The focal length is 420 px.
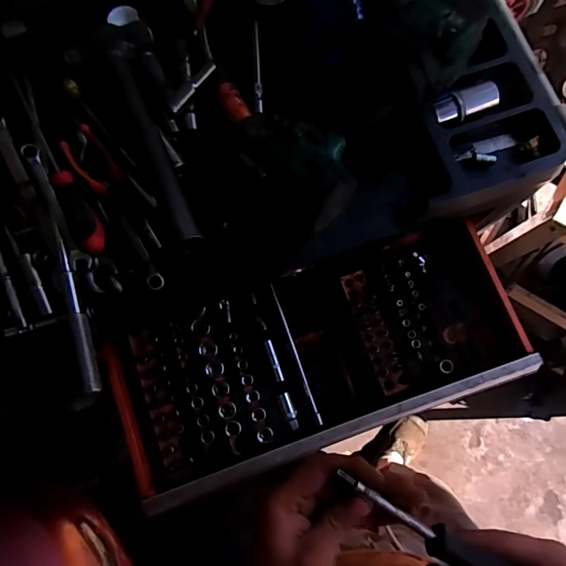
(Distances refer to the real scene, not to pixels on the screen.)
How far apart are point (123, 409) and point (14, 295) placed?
0.225 meters

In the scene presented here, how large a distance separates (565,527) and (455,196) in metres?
1.187

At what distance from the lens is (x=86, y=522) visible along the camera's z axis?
742 mm

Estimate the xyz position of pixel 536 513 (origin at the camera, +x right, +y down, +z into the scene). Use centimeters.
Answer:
(71.1, 64.8, 118.4)

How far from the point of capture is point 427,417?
123.1cm

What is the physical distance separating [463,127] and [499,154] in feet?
0.195

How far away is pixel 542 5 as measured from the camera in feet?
4.368

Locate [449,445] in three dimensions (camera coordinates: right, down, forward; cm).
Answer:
(48.8, 47.8, 123.7)

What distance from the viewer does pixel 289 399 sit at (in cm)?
62.4

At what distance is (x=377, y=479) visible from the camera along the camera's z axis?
294mm

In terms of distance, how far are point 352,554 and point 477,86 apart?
1.885 ft

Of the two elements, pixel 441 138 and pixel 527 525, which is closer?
pixel 441 138

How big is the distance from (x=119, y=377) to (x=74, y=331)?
19.3 centimetres

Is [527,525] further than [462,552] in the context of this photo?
Yes

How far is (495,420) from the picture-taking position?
1250mm

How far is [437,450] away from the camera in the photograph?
122.8 cm

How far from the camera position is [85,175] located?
48.0 centimetres

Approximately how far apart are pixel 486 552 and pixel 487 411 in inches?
41.54

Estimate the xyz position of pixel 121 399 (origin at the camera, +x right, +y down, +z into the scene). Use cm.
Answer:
(-23.1, 16.7, 60.2)

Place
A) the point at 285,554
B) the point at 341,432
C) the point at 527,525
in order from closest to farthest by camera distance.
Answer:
the point at 285,554, the point at 341,432, the point at 527,525

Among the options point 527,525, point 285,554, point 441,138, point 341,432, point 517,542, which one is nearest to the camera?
point 285,554

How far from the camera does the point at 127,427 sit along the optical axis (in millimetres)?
594

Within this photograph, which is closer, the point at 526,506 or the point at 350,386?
the point at 350,386
